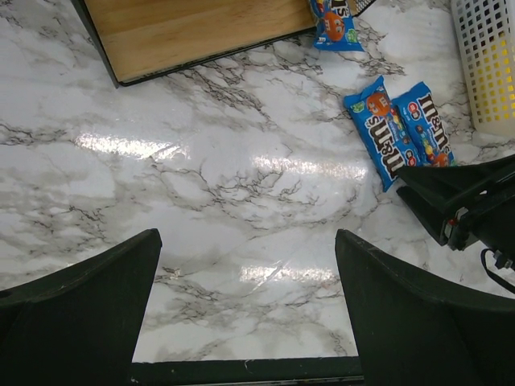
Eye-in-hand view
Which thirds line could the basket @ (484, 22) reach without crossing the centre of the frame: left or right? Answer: right
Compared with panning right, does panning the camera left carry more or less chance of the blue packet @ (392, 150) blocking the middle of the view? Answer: less
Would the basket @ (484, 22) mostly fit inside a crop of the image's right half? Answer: yes
